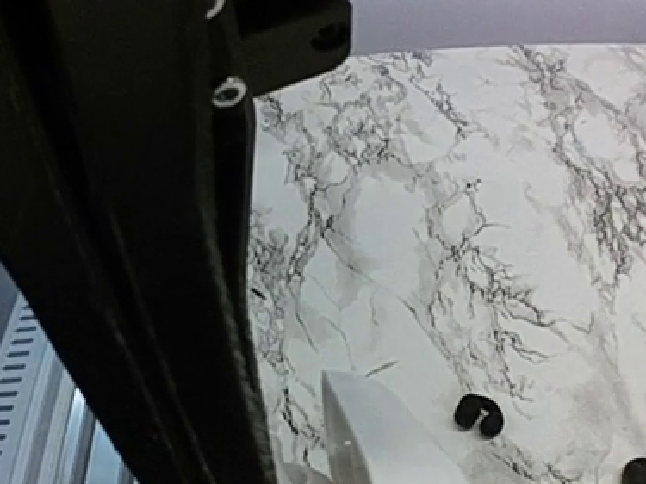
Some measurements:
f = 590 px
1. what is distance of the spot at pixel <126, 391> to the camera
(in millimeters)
54
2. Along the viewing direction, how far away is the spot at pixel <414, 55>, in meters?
0.622
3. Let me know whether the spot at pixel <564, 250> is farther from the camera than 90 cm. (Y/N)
N
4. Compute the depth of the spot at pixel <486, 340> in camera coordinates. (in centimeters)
33.7
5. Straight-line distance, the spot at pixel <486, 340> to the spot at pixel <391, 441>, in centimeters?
29.1
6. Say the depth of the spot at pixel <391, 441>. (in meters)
0.063
